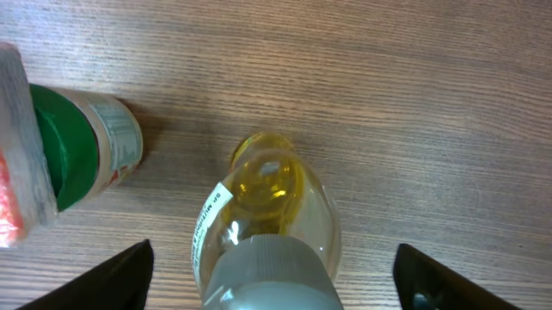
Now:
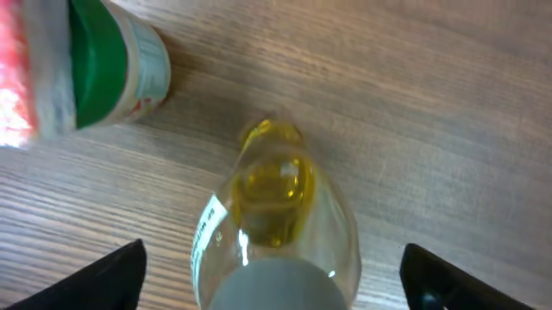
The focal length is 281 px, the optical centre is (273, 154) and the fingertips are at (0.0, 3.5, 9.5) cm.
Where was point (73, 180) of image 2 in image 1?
[68, 250]
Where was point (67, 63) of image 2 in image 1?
[42, 162]
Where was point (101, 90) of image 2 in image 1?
[76, 176]
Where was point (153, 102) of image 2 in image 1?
[129, 167]
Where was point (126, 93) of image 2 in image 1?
[101, 170]
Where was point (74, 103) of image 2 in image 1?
[54, 194]
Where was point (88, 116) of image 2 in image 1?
[68, 200]
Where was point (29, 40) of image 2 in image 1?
[6, 156]
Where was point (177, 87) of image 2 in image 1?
[150, 147]
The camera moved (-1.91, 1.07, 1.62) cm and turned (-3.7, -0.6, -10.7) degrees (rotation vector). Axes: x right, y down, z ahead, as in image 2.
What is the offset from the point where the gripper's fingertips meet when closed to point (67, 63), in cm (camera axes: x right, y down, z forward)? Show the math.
Match in image 1: (42, 162)
Lens distortion: small
Corrected for the turn = (42, 162) rotated by (3.7, 0.6, 10.7) degrees = (50, 101)
Shift in y = 101 − 63 = 38 px
Pixels from centre = 101 − 154 = -53 px
Depth = (focal length × move down − pixels from centre × move ahead) ÷ shift = (281 × 1.07 − (-53) × 1.62) ÷ 38 = (300.67 − (-85.86)) ÷ 38 = 386.53 ÷ 38 = 10.2 cm
Right of the camera ≈ -7.6 cm
Down from the camera ≈ -3.4 cm
From the fingertips = (right, down, depth) − fingertips = (-7.6, -3.4, 10.2) − (0.0, 3.5, 9.5) = (-7.6, -6.9, 0.7) cm
Between the fingers? no
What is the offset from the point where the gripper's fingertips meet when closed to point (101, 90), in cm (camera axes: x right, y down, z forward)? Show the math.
Match in image 1: (76, 176)
Lens distortion: small
Corrected for the turn = (76, 176) rotated by (3.7, 0.6, 10.7) degrees = (81, 121)
Shift in y = 121 − 90 = 31 px
Pixels from centre = 121 − 154 = -33 px
Depth = (focal length × move down − pixels from centre × move ahead) ÷ shift = (281 × 1.07 − (-33) × 1.62) ÷ 31 = (300.67 − (-53.46)) ÷ 31 = 354.13 ÷ 31 = 11.4 cm
Right of the camera = (x − centre x) × depth ÷ focal length = (101 − 273) × 11.4 ÷ 281 = -7.0 cm
Down from the camera = (y − centre y) × depth ÷ focal length = (90 − 154) × 11.4 ÷ 281 = -2.6 cm
From the fingertips = (right, down, depth) − fingertips = (-7.0, -2.6, 11.4) − (0.0, 3.5, 9.5) = (-7.0, -6.1, 1.9) cm
Between the fingers? no
